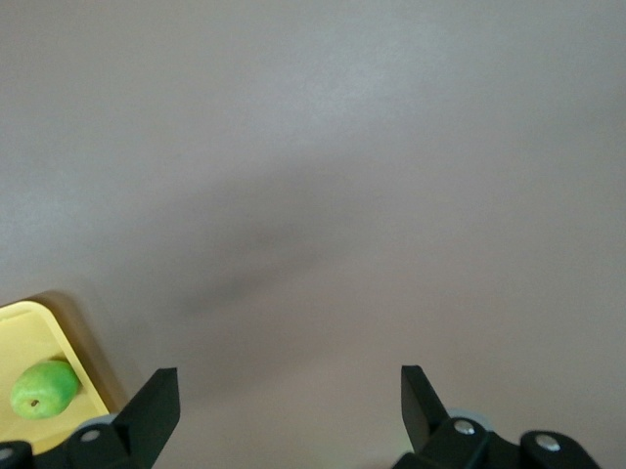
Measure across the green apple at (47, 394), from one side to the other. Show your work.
Real size ≈ 7.9 cm
Edge pixels: (25, 371), (63, 410)
Size in the image = √((63 − 25)² + (410 − 371)²) = 54 px
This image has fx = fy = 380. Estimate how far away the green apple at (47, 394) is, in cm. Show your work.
Distance = focal length × real size ÷ size in the image = 380 × 7.9 ÷ 54 = 55.6 cm
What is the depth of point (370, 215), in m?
0.56
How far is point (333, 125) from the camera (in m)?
0.52
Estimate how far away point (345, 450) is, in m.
0.67
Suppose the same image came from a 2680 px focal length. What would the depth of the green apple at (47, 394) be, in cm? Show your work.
Distance = focal length × real size ÷ size in the image = 2680 × 7.9 ÷ 54 = 392.1 cm
